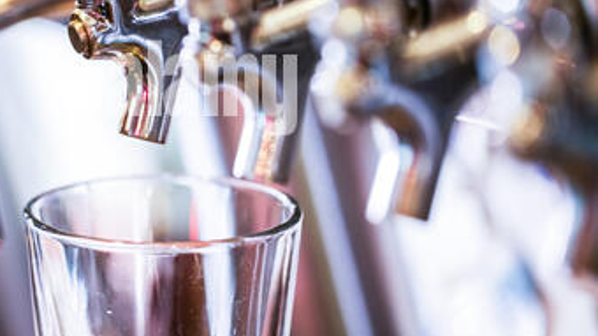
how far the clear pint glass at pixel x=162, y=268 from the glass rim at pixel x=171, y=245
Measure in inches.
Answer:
0.3 in.
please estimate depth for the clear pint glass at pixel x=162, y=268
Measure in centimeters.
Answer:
55.1 cm.
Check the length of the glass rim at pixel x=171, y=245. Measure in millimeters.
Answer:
87 mm.
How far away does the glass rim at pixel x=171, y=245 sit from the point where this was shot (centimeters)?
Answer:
54.8 cm.
